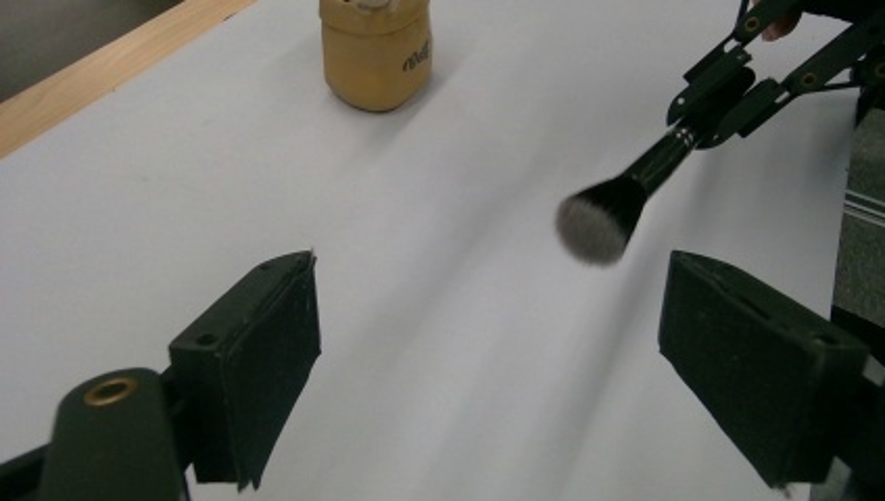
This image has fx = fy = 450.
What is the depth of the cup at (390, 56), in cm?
31.5
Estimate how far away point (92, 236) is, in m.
0.273
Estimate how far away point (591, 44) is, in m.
0.385
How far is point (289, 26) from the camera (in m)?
0.400
